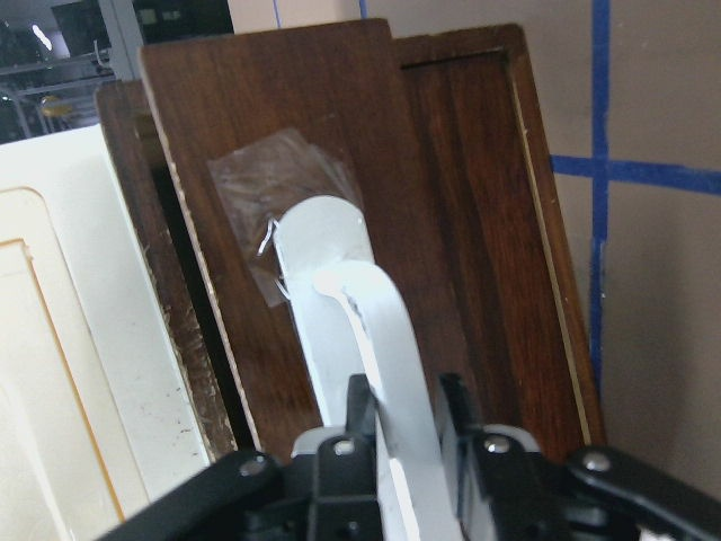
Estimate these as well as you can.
Taking depth into account, the surface at (18, 467) and the surface at (247, 58) are 17.8 cm apart.
Taking depth into account, the surface at (273, 296) and the surface at (169, 113) are 6.0 cm apart.
Taking depth into account, the surface at (477, 402) and the surface at (344, 50) are 18.4 cm apart.
Depth-wise, of the surface at (18, 467) and the surface at (273, 296), the nearer is the surface at (273, 296).
The estimated depth of the surface at (169, 113) from the camera is 14.5 cm.
